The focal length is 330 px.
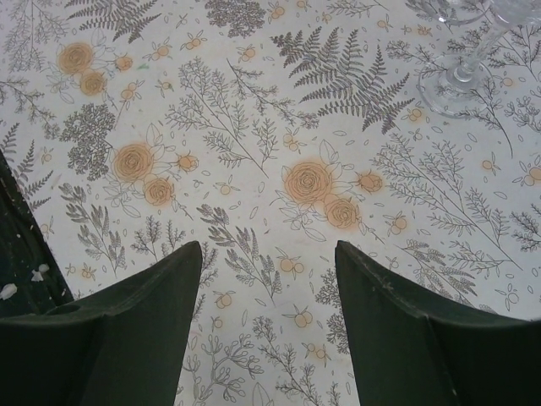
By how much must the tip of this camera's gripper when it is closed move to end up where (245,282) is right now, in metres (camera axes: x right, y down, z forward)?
(-0.021, 0.047, 0.139)

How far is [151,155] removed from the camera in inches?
12.77

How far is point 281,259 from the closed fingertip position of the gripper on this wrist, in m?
0.145

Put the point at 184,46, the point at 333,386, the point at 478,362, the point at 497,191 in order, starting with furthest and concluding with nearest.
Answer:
the point at 184,46
the point at 497,191
the point at 333,386
the point at 478,362

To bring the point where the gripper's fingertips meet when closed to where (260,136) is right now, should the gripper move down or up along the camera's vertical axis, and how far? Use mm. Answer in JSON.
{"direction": "up", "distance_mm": 87}

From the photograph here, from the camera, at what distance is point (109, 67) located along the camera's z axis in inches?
13.91

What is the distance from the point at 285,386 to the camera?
26.7 centimetres

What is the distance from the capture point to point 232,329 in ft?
0.919

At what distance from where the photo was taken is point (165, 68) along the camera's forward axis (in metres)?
0.347

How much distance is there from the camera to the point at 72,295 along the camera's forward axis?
29.9 cm

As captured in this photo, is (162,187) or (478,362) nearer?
(478,362)

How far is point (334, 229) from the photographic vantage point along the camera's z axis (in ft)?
0.964

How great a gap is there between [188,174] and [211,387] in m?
0.187

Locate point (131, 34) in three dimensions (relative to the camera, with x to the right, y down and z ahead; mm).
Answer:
(-153, -190, 362)

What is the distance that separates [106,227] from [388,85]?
303 mm

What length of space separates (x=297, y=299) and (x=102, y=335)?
9.12 inches

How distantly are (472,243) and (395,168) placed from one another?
0.091 metres

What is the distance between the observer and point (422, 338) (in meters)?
0.065

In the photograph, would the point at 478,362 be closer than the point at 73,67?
Yes

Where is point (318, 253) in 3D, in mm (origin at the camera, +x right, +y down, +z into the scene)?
(41, 41, 290)

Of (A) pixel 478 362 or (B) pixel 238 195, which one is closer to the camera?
(A) pixel 478 362

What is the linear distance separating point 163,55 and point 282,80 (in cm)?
13.2

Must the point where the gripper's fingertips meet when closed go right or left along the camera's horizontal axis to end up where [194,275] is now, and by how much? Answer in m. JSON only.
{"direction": "left", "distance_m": 0.030}

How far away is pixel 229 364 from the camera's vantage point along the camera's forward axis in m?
0.274

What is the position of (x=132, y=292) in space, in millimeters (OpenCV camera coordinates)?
(-37, 23, 88)

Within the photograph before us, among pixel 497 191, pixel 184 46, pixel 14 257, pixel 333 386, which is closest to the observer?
pixel 333 386

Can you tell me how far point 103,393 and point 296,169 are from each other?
0.852 ft
